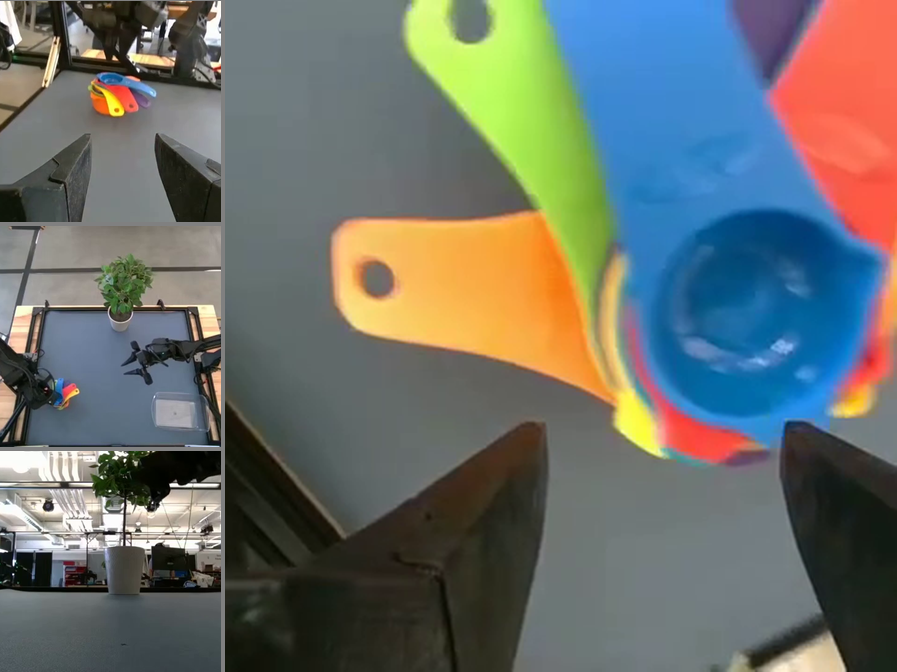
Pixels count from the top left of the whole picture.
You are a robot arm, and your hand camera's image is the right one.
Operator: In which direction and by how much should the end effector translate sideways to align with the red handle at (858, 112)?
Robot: right by 4.4 centimetres
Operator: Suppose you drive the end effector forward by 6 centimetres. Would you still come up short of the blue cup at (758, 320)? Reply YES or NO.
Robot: NO
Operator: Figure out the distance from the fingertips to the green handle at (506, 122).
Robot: 7.9 centimetres
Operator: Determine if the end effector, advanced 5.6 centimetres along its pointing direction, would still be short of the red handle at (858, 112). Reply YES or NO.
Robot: NO
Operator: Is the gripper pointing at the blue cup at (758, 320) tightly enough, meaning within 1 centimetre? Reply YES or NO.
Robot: NO
